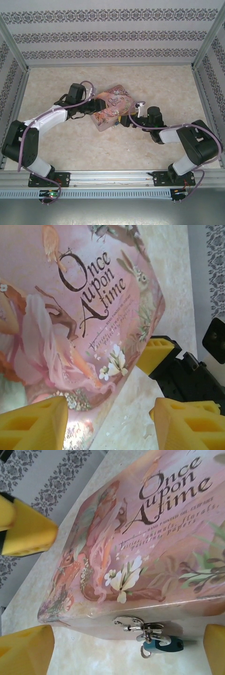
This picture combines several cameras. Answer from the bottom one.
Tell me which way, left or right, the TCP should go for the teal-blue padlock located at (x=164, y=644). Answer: right
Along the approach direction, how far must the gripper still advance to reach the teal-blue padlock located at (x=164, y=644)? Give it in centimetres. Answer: 3.0 cm
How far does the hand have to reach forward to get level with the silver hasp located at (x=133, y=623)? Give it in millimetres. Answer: 17 mm
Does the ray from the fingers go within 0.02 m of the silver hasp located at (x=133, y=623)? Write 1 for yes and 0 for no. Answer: 1
